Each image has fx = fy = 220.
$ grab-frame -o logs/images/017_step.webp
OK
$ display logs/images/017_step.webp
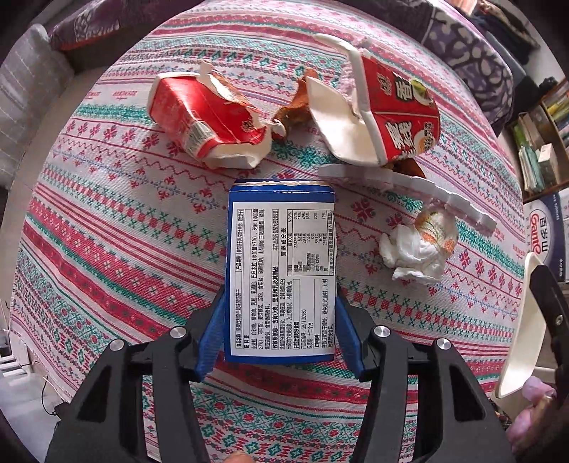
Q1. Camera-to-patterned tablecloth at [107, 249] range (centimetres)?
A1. Looks like 12.3 centimetres.

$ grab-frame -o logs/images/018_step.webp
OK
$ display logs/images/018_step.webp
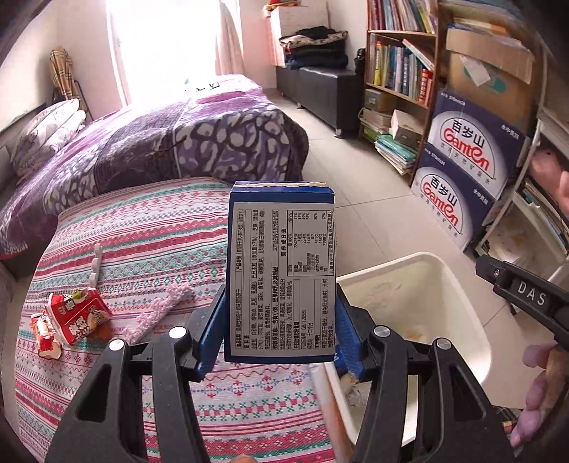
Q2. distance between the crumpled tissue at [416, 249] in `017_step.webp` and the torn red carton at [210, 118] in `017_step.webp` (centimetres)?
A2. That's roughly 13.9 centimetres.

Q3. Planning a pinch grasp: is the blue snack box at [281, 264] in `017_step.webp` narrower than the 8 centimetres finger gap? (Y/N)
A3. Y

